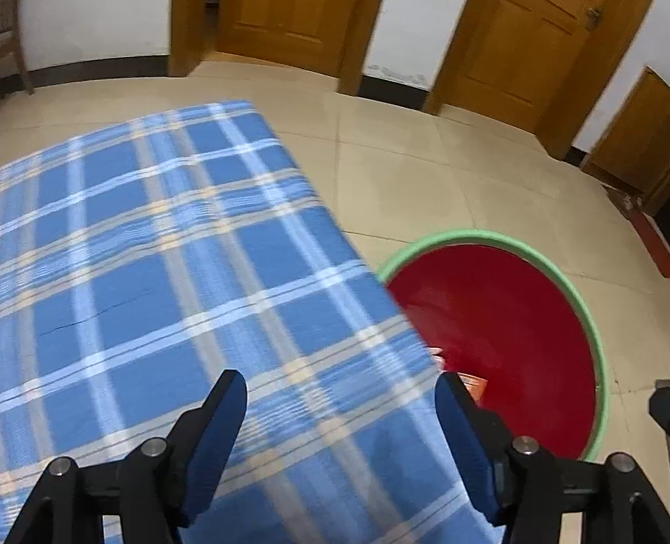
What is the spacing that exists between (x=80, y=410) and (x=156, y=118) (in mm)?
288

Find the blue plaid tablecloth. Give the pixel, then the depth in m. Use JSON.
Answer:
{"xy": [118, 278], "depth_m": 0.195}

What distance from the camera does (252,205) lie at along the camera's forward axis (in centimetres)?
25.4

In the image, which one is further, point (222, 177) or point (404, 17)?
point (404, 17)

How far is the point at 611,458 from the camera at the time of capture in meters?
0.058

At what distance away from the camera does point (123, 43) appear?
4.306 feet

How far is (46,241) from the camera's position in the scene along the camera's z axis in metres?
0.199

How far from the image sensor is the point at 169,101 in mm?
1355

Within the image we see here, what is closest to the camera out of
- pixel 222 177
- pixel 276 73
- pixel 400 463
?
pixel 400 463

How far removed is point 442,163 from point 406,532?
1464mm

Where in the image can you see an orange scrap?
(473, 385)

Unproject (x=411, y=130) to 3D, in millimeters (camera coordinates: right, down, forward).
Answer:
(350, -656, 1528)

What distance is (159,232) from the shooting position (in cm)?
22.3

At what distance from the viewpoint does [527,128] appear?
6.411 feet

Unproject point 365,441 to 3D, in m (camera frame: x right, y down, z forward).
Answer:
(0.015, 0.086, 0.166)

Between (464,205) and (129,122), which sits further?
(464,205)

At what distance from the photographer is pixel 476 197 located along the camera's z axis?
1314 millimetres

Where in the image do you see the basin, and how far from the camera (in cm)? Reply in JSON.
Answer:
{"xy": [470, 236], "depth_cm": 30.7}

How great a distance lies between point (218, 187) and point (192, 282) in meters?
0.089

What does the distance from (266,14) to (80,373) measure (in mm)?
2039
